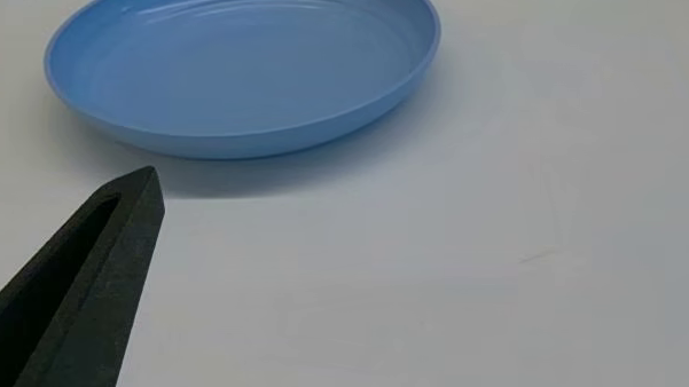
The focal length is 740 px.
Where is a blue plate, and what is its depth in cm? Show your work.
Position in the image: (236, 58)
Edge pixels: (47, 74), (438, 42)
Size in the image = √((438 − 47)² + (74 − 42)²) = 392 px
True size ≈ 19.3 cm
Depth = focal length × true size / size in the image = 740 × 19.3 / 392 = 36.4 cm
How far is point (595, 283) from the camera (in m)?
0.261
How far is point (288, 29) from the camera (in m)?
0.428
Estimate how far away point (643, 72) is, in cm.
38.4
